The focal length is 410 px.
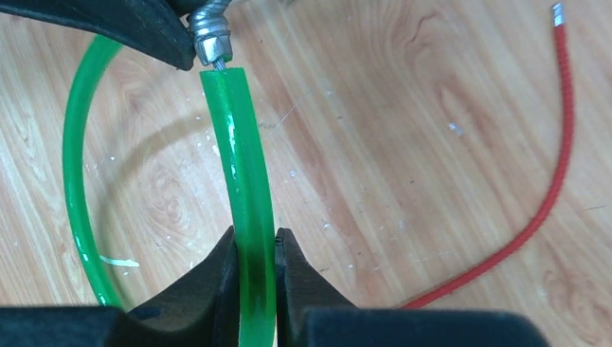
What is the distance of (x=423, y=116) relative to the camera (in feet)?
0.84

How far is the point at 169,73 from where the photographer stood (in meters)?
0.28

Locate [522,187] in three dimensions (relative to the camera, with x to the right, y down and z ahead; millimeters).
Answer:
(127, 8, 247)

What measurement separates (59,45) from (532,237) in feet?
1.14

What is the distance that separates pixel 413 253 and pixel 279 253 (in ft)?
0.52

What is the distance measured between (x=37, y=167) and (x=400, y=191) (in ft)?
0.86

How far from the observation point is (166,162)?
10.92 inches

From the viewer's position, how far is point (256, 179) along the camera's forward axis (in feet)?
0.38

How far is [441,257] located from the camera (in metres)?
0.25

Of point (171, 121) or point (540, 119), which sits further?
point (171, 121)

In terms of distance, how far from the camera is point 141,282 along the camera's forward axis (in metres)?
0.28

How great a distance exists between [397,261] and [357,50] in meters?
0.14

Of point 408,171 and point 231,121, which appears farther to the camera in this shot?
point 408,171

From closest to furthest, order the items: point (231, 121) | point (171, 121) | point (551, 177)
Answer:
point (231, 121) < point (551, 177) < point (171, 121)

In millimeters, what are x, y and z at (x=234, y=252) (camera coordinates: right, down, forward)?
(-21, 23, 115)

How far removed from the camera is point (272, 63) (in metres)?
0.27

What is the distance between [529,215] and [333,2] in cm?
17.8

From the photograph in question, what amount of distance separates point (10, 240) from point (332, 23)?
0.28 metres

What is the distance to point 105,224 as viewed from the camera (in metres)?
0.28

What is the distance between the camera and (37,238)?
28.8 centimetres

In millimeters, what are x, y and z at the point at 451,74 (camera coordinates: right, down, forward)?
(88, -60, 256)

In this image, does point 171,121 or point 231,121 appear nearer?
point 231,121

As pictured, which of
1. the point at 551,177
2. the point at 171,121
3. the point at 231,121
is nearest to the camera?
the point at 231,121
